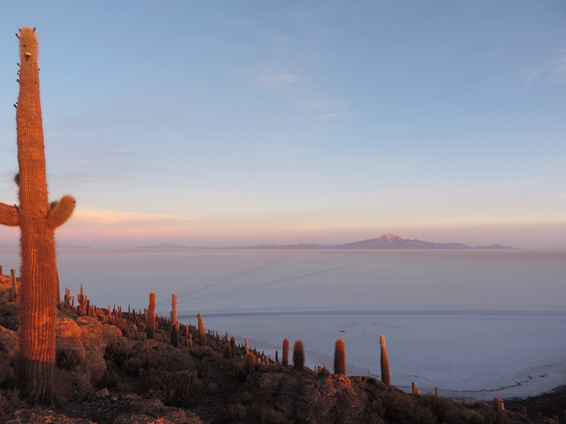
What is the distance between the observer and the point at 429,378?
89.2 ft

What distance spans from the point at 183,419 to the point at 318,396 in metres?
5.82

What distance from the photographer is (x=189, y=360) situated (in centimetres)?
1428

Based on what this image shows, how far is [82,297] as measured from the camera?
2598 centimetres

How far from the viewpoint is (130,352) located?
1347 centimetres

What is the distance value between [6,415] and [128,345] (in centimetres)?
793

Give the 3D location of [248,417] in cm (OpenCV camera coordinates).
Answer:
(-104, 626, 1105)

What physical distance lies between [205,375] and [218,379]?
22.9 inches

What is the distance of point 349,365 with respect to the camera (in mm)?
29868

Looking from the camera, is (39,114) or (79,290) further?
(79,290)

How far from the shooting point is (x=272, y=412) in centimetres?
1089

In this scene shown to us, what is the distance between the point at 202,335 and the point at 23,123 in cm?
1502

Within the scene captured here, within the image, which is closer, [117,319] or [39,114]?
[39,114]

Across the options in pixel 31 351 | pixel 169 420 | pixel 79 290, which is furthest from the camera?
pixel 79 290

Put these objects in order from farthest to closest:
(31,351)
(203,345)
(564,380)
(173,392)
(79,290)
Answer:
(79,290), (564,380), (203,345), (173,392), (31,351)

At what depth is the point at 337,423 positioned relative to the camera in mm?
11562

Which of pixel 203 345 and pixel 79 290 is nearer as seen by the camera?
pixel 203 345

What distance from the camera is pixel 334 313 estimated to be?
53.0 meters

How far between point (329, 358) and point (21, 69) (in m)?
30.9

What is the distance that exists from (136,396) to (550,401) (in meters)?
23.3

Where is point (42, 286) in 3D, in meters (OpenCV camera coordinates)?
(-5.79, 1.80, 8.77)

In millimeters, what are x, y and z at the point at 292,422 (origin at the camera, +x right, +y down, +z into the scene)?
(284, 6470, 11161)

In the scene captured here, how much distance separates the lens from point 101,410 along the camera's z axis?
8215 millimetres
